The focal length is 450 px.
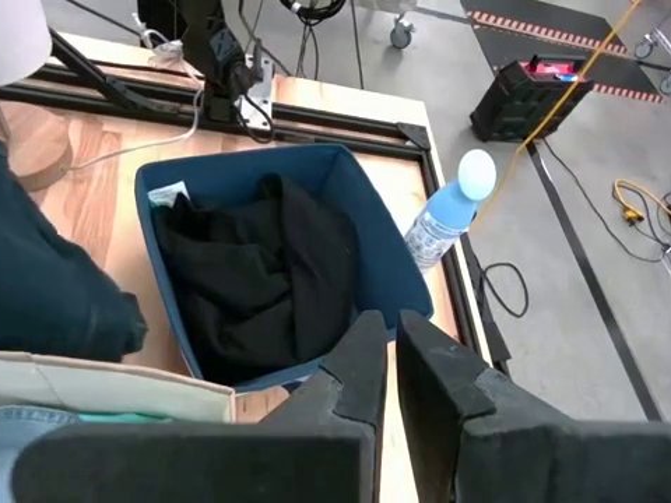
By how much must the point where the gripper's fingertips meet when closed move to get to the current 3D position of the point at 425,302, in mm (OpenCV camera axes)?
(88, 38, 394)

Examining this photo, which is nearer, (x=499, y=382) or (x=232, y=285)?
(x=499, y=382)

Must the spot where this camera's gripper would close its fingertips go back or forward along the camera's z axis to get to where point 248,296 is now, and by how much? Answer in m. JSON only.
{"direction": "forward", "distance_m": 0.385}

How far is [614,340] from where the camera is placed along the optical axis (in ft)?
6.068

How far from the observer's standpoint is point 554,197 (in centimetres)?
223.9

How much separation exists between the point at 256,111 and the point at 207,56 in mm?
143

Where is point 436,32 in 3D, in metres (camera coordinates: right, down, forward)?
(0.609, -1.314, 2.704)

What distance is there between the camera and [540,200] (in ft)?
7.212

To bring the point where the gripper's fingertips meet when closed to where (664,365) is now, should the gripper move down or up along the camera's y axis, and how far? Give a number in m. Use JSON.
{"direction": "down", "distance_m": 0.457}

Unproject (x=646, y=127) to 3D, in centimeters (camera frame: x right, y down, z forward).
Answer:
(202.3, -80.6, 289.3)

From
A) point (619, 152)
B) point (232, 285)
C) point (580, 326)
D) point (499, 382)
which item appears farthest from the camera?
point (619, 152)

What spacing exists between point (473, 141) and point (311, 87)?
1567mm

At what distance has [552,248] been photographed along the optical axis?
2045 millimetres

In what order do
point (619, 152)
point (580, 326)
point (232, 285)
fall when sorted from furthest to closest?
point (619, 152) > point (580, 326) > point (232, 285)

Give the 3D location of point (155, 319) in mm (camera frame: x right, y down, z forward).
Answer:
(-213, 80, 539)

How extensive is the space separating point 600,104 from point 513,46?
679 millimetres

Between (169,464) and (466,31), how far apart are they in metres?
3.230

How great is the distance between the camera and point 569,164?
7.983 ft

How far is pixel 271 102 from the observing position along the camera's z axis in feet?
2.571

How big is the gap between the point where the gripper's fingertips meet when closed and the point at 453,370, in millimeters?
38

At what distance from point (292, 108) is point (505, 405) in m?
0.784

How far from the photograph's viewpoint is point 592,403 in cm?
166.0

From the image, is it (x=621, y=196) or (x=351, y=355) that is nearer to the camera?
(x=351, y=355)

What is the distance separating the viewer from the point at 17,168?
563 mm

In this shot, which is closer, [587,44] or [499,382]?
[499,382]

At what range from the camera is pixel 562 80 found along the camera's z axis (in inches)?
81.38

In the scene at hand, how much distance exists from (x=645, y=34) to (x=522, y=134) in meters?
2.159
